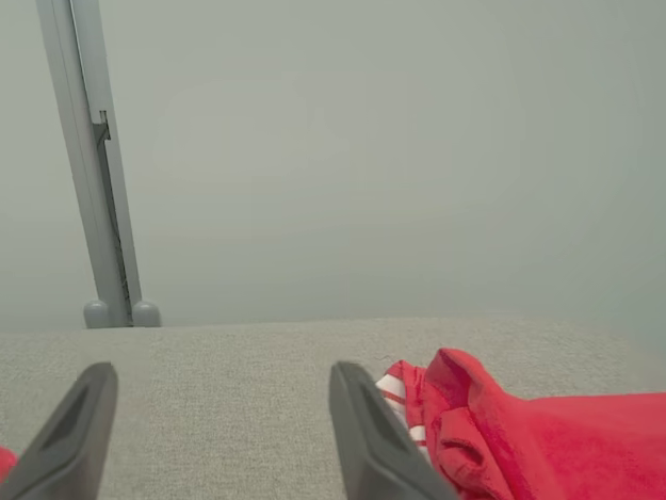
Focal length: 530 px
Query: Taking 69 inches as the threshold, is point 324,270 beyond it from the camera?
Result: No.
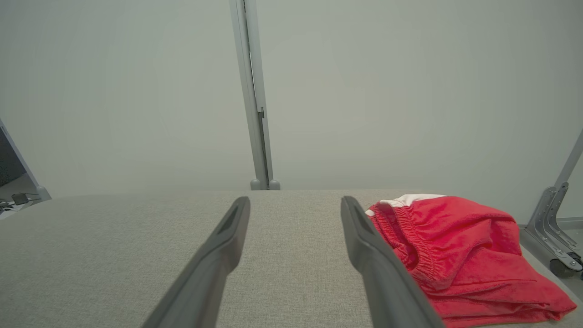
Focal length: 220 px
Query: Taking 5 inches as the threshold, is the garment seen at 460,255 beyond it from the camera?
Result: Yes.
